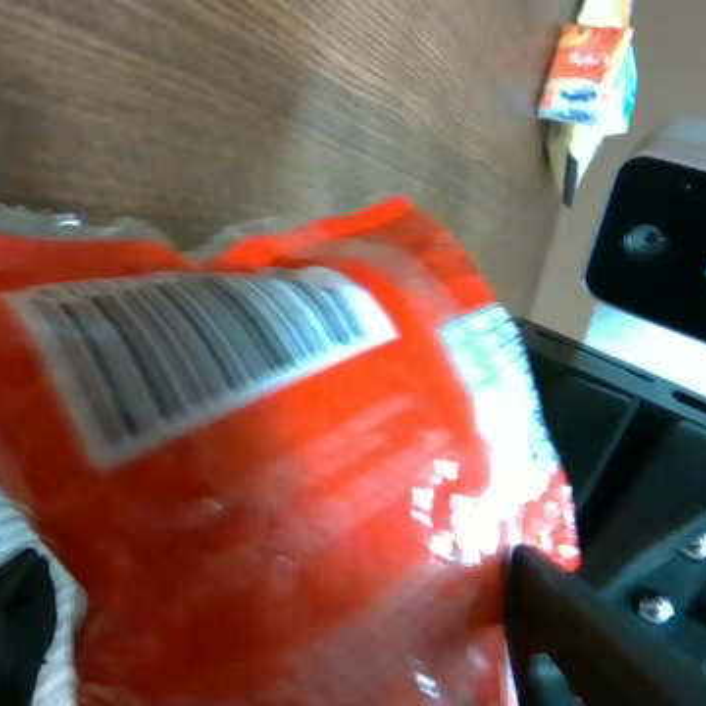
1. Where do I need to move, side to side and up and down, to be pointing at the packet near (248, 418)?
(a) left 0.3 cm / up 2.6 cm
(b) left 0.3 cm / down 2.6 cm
(a)
